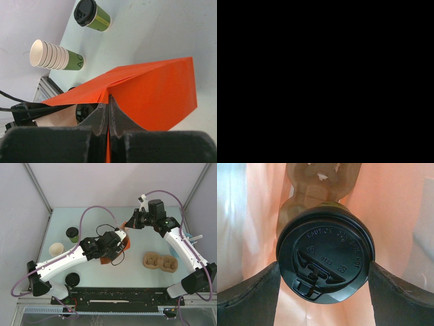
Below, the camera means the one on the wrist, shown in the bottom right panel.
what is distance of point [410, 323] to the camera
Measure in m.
0.072 m
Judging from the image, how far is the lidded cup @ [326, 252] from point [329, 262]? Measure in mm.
10 mm
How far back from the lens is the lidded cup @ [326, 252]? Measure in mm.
145 mm
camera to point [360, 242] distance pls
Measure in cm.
13.5 cm
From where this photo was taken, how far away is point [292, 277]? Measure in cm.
14.9 cm
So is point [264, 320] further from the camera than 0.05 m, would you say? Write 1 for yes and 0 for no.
1
